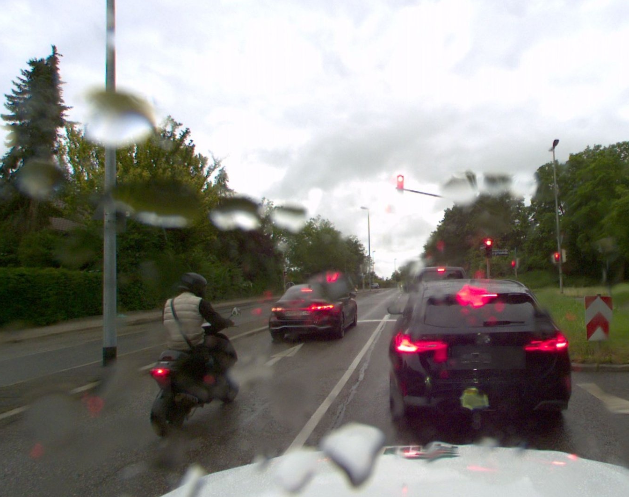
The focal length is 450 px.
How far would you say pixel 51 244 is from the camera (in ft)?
83.2

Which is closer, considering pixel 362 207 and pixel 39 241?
pixel 39 241

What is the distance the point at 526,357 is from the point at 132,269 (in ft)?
81.4

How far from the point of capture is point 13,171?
102 ft

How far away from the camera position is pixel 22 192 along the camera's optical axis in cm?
3026

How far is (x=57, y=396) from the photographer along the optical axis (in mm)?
6785

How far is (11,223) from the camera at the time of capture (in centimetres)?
2939

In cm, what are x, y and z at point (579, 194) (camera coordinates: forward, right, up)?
(3875, 2520, 515)

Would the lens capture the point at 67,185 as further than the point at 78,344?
Yes

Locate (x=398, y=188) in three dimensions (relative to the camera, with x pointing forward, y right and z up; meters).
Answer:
(19.20, 3.79, 2.54)

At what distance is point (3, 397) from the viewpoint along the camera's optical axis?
6.86m

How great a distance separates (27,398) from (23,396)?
0.39ft

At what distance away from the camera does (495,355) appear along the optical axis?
3.90 meters

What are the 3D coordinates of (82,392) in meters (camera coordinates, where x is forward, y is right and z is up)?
(6.99, -3.02, -1.96)

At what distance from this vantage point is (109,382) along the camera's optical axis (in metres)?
7.60

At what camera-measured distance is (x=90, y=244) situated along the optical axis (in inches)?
983

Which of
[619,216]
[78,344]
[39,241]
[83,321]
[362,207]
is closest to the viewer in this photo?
[78,344]

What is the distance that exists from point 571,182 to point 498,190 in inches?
517

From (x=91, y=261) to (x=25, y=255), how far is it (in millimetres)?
3821

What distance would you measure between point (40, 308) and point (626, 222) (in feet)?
77.9

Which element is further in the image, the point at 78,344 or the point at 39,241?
the point at 39,241

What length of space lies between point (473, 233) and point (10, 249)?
49.8 meters

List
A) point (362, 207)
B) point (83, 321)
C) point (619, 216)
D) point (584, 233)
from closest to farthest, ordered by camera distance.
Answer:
1. point (619, 216)
2. point (83, 321)
3. point (584, 233)
4. point (362, 207)
